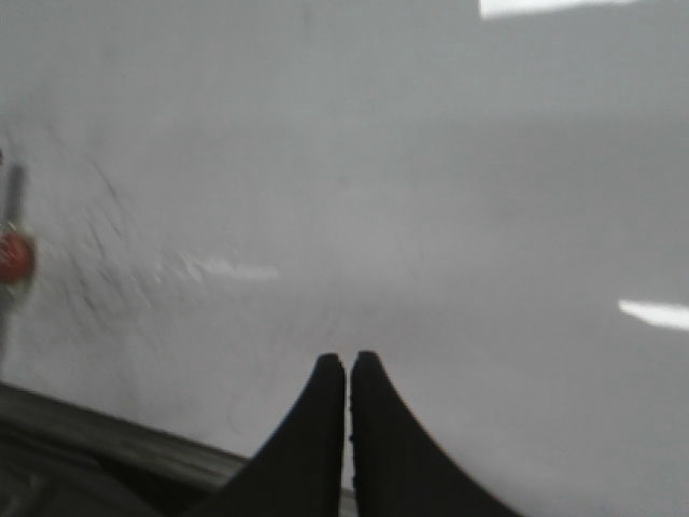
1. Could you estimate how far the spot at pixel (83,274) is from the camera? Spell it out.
Twenty-nine centimetres.
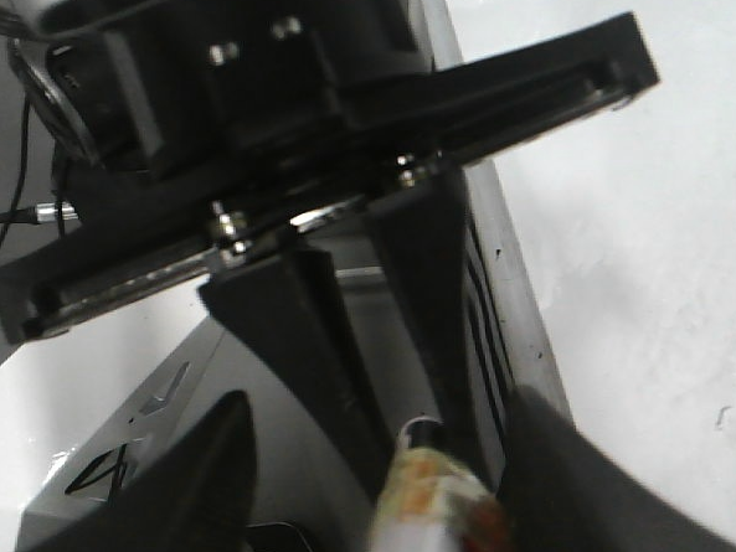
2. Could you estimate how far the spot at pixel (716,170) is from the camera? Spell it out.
Twenty-four centimetres.
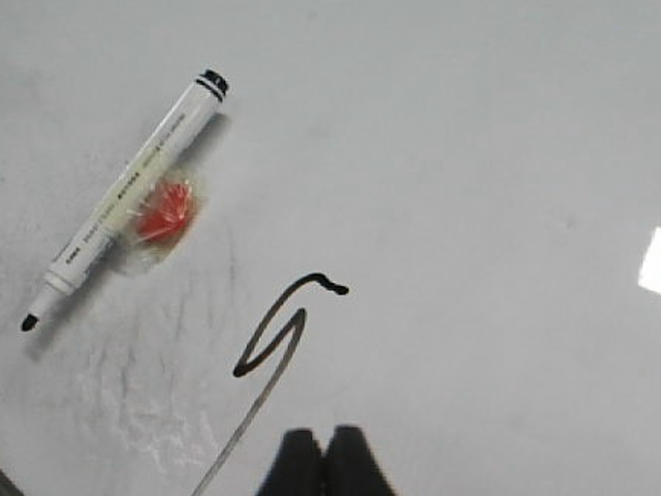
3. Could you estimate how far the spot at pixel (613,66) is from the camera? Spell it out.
Thirty centimetres.
